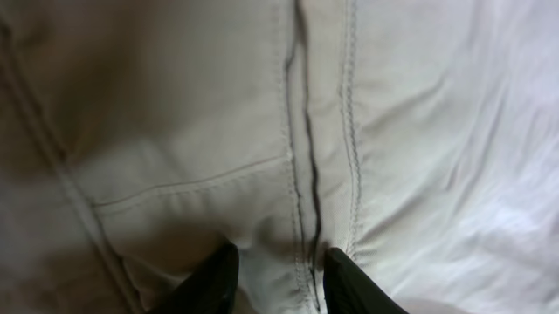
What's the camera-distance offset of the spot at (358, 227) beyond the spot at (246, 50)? ~1.4 in.
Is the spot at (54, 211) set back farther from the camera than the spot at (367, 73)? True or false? False.
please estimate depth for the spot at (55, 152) ~2.8 in.
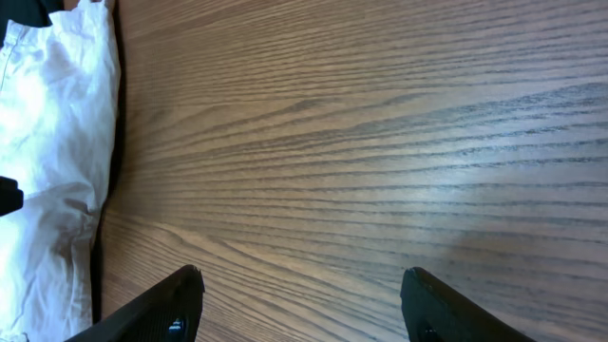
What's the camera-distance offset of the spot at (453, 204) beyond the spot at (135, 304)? ~4.4 in.
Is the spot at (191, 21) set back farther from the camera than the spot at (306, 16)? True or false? True.
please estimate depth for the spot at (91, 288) ~14.2 in.
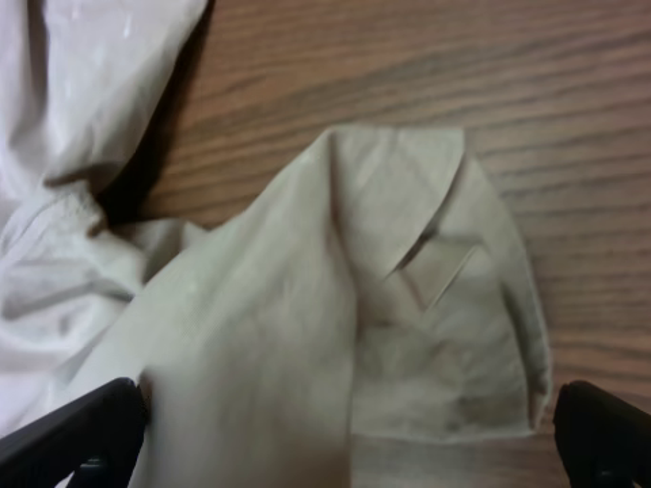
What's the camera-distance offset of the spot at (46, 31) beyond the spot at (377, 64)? ~2.2 in.
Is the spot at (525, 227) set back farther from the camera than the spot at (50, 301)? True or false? False.
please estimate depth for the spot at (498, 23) ~7.3 in.
